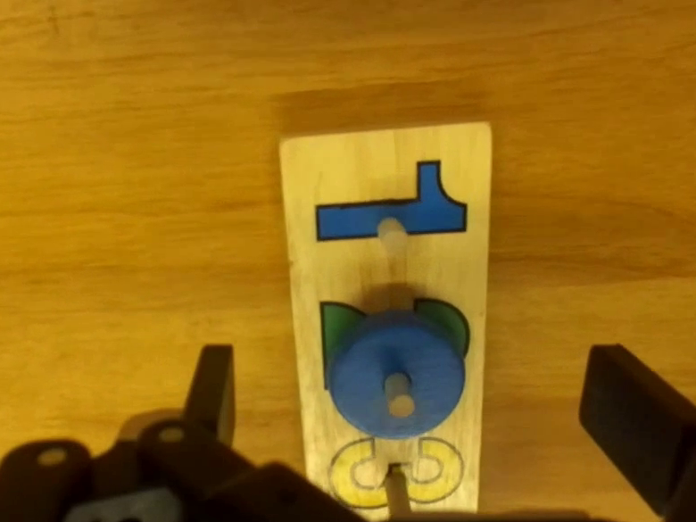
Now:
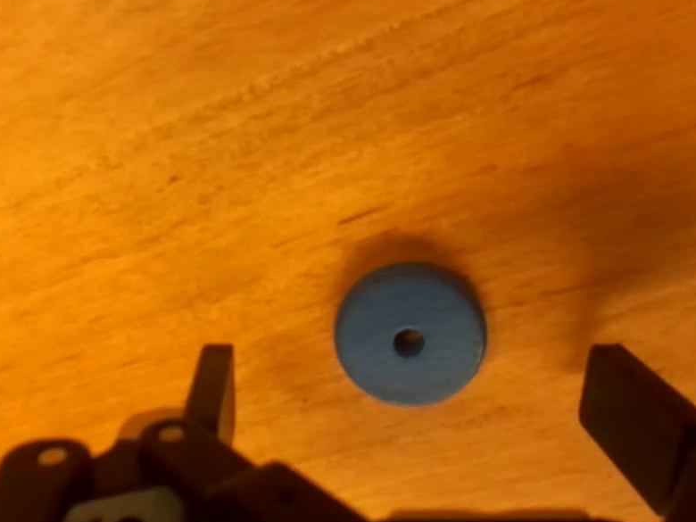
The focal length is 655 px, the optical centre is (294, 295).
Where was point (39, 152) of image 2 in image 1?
out of view
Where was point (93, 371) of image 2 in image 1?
out of view
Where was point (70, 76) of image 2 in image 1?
out of view
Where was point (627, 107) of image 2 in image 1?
out of view
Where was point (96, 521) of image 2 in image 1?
on the gripper
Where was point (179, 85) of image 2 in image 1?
out of view
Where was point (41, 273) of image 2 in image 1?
out of view
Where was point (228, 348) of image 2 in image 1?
on the gripper
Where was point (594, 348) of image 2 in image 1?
on the gripper
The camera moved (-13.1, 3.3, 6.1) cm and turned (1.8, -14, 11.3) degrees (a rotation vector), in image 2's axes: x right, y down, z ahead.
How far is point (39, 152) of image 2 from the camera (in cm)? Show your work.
In image 1: out of view, so can't triangulate
Depth by eye ~ 16.9 cm
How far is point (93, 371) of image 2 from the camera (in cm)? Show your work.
In image 1: out of view, so can't triangulate
Depth by eye ~ 19.3 cm
